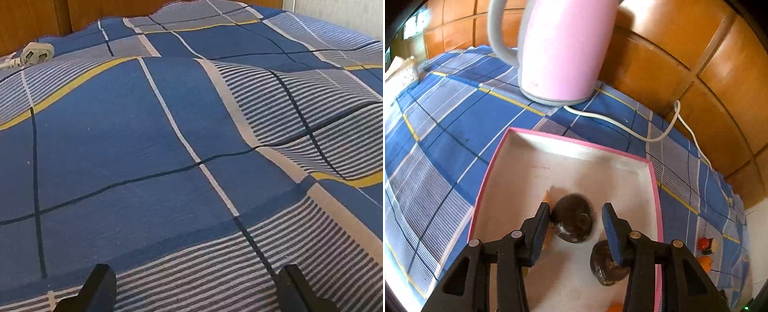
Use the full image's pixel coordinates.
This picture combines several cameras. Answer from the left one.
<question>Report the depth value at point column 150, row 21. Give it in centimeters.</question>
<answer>~39.8 cm</answer>
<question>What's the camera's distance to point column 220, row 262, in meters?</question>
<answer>~0.122 m</answer>
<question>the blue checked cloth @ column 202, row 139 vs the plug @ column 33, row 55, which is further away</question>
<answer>The plug</answer>
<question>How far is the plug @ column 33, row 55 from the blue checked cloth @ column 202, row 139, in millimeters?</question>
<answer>~217 mm</answer>
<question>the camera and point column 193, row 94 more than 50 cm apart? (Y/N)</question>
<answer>N</answer>
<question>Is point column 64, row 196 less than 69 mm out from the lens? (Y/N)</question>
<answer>N</answer>
